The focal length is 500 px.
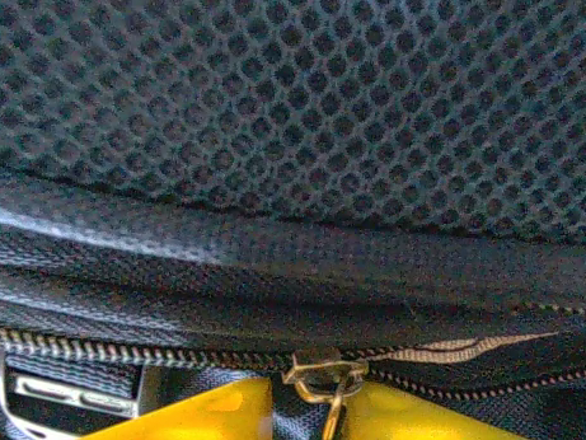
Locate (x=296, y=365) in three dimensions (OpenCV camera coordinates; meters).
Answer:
(0.001, 0.023, 0.080)

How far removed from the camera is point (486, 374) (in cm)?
9.1

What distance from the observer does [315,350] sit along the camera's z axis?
3.14 inches

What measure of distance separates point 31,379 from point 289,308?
0.054 metres

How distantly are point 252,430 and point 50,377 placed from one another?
0.044 metres

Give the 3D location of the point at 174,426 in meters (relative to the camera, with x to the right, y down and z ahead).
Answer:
(-0.017, 0.030, 0.072)

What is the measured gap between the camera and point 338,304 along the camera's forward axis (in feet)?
0.240

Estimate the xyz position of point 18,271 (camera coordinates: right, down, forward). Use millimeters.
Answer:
(-38, 7, 69)

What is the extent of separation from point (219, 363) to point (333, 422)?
23 mm

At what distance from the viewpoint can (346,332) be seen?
0.243 feet

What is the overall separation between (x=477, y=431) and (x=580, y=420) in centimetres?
3.8

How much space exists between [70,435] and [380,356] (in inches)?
2.45

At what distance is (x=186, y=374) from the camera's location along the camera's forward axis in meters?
0.095

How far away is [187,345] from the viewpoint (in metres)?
0.078

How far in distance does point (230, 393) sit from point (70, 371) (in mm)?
31

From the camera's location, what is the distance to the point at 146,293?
0.072 m

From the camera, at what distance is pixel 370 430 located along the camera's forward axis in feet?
0.232

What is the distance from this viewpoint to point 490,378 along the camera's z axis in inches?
3.62
